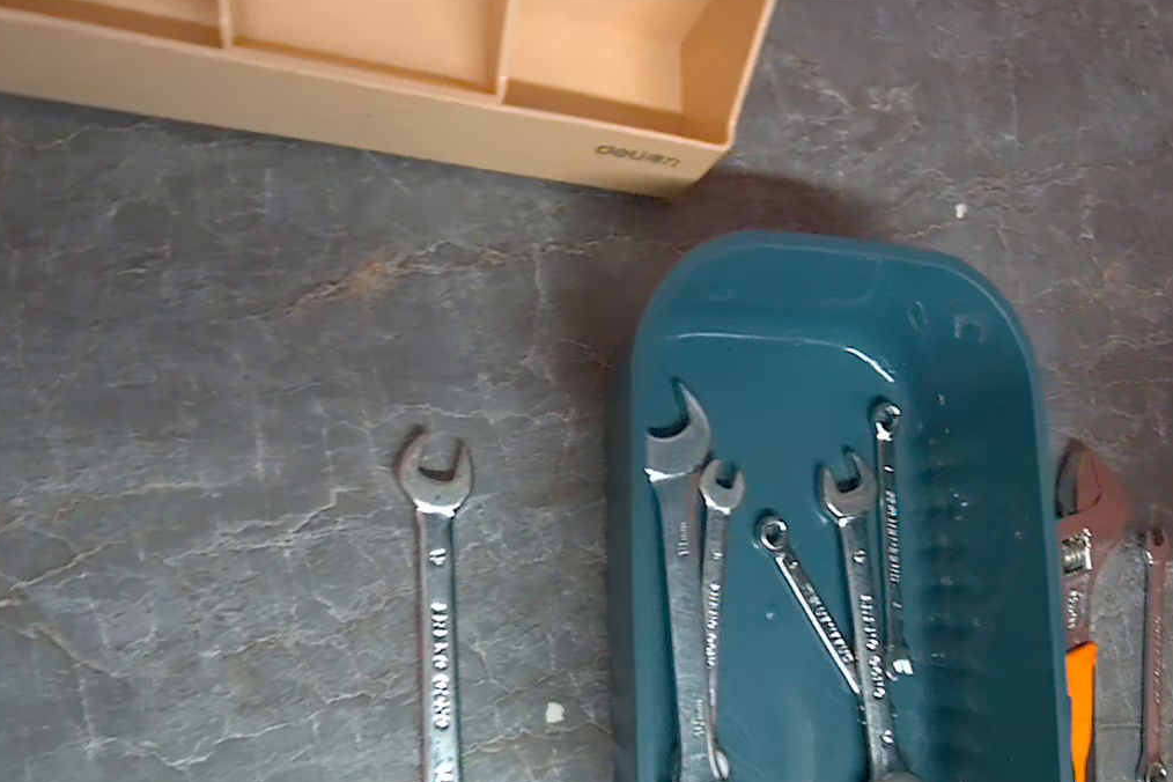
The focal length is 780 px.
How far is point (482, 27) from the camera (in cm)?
26.4
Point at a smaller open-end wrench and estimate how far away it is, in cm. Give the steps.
Position in the image: (769, 529)
Edges: (761, 514), (856, 694)
Size in pixels = √((856 - 761)² + (694 - 514)²) = 204 px
Physical size ≈ 8.2 cm
Distance = focal length · physical size / size in pixels = 780 · 8.2 / 204 = 31.4 cm
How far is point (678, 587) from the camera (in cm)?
29.8
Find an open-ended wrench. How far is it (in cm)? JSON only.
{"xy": [677, 452], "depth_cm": 30.3}
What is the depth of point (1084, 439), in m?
0.389
